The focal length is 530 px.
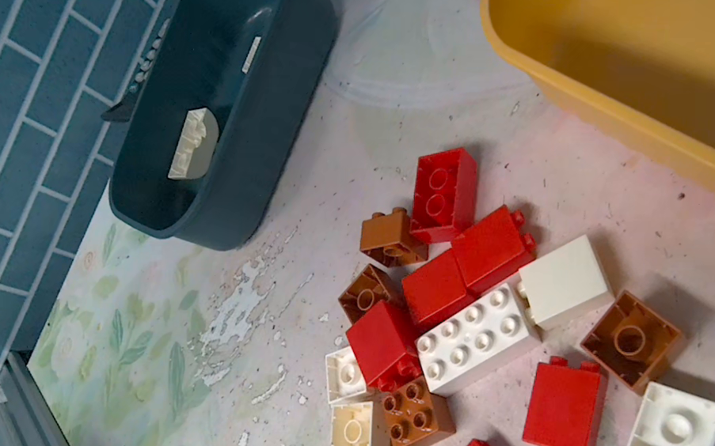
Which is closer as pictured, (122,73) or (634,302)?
(634,302)

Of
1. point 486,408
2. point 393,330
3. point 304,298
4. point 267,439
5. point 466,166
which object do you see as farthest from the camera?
point 304,298

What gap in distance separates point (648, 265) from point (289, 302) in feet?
0.83

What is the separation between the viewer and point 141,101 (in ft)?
1.75

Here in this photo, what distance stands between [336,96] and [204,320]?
21.1 cm

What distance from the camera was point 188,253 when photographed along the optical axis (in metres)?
0.52

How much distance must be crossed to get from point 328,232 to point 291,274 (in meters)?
0.04

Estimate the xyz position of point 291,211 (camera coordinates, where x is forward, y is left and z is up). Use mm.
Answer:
(450, 52, 5)

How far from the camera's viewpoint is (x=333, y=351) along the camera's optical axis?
14.58 inches

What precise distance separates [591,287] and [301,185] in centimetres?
26.0

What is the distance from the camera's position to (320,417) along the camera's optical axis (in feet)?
1.17

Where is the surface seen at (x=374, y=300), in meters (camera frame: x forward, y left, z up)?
(0.335, -0.012, -0.048)

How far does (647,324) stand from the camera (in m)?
0.24

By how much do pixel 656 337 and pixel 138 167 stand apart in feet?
1.50

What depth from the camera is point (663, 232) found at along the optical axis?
26.1cm

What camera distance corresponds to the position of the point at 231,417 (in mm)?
409

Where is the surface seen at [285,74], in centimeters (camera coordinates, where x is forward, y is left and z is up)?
(44.8, 5.4, 10.2)

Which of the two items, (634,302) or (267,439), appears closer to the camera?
(634,302)

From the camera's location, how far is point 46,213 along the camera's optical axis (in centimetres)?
70.4

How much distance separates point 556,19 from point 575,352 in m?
0.18

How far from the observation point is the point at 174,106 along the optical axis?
0.54 m

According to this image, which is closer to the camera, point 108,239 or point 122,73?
point 108,239

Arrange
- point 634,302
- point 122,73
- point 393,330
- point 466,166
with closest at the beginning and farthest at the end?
point 634,302 < point 393,330 < point 466,166 < point 122,73
